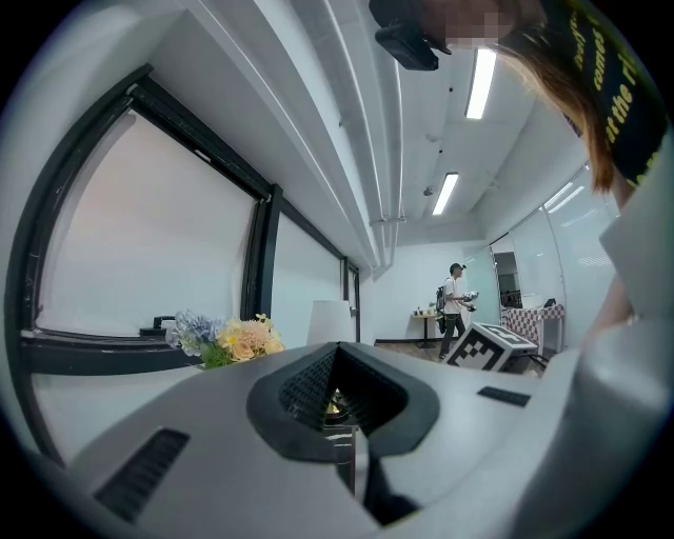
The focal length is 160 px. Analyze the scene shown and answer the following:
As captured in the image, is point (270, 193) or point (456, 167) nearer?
point (270, 193)

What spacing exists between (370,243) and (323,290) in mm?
1135

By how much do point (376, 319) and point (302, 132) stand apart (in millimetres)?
3726

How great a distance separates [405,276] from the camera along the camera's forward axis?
371.5 cm

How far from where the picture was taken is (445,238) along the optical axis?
3.644 meters

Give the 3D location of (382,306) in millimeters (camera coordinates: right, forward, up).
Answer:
(1118, 3678, -976)

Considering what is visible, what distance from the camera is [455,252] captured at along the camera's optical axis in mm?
3477

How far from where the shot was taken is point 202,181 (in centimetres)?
48.1

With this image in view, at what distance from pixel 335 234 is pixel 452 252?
136.73 inches

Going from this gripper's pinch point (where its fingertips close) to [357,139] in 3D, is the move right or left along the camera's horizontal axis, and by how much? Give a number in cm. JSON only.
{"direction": "right", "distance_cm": 11.5}

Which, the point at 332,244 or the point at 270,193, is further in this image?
the point at 332,244

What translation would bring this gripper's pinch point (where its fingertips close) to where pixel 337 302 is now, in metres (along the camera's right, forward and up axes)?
(-0.005, 0.342, -0.052)

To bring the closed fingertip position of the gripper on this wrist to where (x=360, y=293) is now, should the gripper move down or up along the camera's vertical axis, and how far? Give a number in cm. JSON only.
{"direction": "down", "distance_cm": 48.8}

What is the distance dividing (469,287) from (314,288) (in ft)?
12.491

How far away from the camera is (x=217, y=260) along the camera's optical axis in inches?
22.94

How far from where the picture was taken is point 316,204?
1133 mm

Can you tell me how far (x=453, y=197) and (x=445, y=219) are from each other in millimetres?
794

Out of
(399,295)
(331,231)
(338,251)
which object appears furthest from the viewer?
(399,295)

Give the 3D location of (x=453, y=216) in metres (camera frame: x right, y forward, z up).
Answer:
(3.236, 3.713, 1.391)

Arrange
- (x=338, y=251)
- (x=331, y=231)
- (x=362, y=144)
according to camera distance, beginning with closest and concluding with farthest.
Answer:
1. (x=362, y=144)
2. (x=331, y=231)
3. (x=338, y=251)

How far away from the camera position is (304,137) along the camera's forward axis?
2.485 ft

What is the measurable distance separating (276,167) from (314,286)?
3.428 ft

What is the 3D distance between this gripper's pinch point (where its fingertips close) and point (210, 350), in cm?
29.6

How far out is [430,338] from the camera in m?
3.123

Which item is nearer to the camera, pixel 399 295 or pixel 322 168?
pixel 322 168

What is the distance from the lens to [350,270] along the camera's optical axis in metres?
2.834

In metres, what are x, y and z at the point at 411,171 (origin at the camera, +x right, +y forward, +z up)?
(1.338, 2.439, 1.710)
